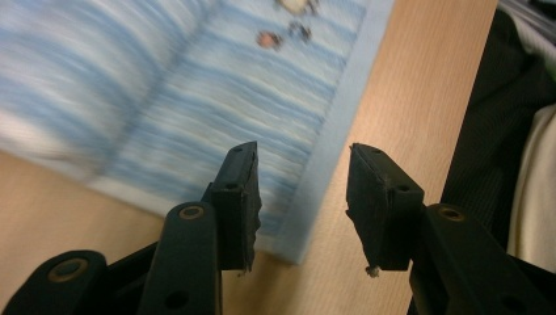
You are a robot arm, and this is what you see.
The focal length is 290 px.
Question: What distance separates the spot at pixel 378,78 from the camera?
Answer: 157 mm

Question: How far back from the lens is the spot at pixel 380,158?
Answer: 90 mm

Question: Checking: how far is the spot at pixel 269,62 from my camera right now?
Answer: 150 mm

